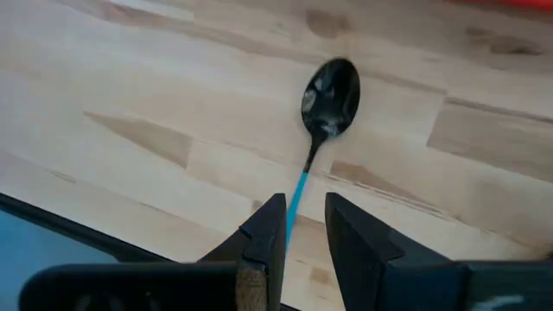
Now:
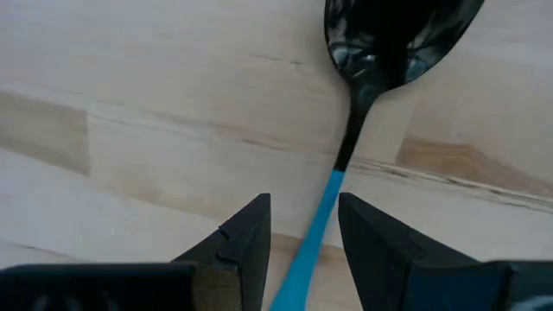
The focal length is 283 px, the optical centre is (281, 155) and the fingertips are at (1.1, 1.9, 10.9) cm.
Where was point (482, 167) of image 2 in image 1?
[370, 178]
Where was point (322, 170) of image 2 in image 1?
[297, 174]
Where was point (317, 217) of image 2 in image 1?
[294, 197]
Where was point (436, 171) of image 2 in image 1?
[349, 178]
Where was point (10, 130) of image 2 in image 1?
[155, 142]
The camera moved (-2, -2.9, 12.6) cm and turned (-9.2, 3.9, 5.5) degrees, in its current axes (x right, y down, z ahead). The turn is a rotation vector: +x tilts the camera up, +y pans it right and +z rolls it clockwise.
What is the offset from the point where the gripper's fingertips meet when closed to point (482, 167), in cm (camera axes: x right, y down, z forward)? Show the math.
Same point in image 1: (370, 178)
Lens distortion: small
Without the rotation = (370, 178) rotated by (9.2, -3.9, -5.5) degrees = (349, 125)
Disparity in x = 349 - 482 = -133 px
Pixels from centre = 349 - 281 = 68 px
Depth = (focal length · move right - pixels from centre · move ahead) / disparity = (283 · (-2) - 68 · 12.6) / (-133) = (-566 - 856.8) / (-133) = -1422.8 / (-133) = 10.7 cm
Right of the camera = (x - centre x) · depth / focal length = (482 - 281) · 10.7 / 283 = 7.6 cm
Down from the camera = (y - centre y) · depth / focal length = (167 - 155) · 10.7 / 283 = 0.5 cm
From the fingertips = (right, down, depth) - fingertips = (7.6, 0.5, 10.7) - (1.1, 1.9, 10.9) = (6.5, -1.4, -0.2) cm
Between the fingers? no
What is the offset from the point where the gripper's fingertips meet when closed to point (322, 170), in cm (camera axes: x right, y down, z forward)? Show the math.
Same point in image 1: (297, 174)
Lens distortion: small
Without the rotation = (297, 174) rotated by (9.2, -3.9, -5.5) degrees = (277, 128)
Disparity in x = 277 - 322 = -45 px
Pixels from centre = 277 - 281 = -4 px
Depth = (focal length · move right - pixels from centre · move ahead) / disparity = (283 · (-2) - (-4) · 12.6) / (-45) = (-566 - (-50.4)) / (-45) = -515.6 / (-45) = 11.5 cm
Right of the camera = (x - centre x) · depth / focal length = (322 - 281) · 11.5 / 283 = 1.7 cm
Down from the camera = (y - centre y) · depth / focal length = (170 - 155) · 11.5 / 283 = 0.6 cm
From the fingertips = (right, down, depth) - fingertips = (1.7, 0.6, 11.5) - (1.1, 1.9, 10.9) = (0.6, -1.3, 0.6) cm
Between the fingers? maybe
